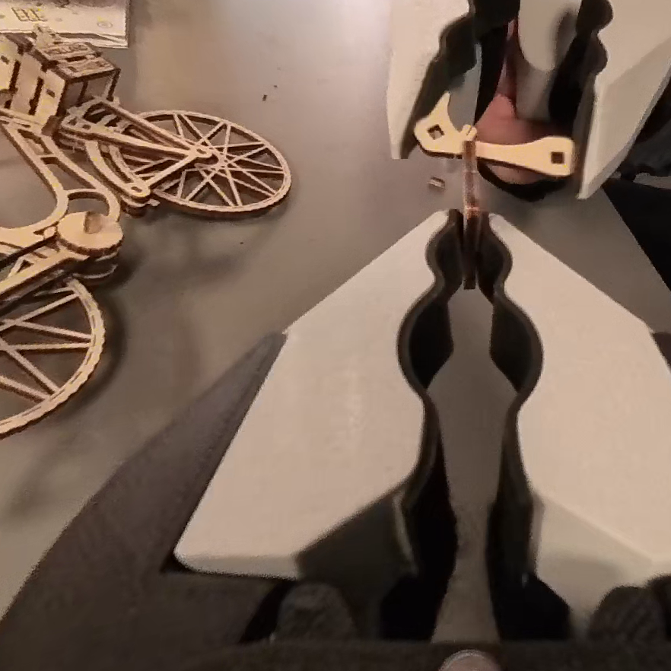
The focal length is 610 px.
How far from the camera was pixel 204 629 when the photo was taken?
0.066 m

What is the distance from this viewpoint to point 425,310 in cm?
10.0

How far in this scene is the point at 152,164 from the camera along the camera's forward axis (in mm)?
245

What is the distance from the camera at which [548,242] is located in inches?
9.79

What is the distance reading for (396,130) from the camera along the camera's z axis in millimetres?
139

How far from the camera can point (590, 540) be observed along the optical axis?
0.211 ft

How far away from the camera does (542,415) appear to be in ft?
0.256

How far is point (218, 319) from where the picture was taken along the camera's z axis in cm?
21.9

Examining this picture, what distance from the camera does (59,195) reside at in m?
0.218
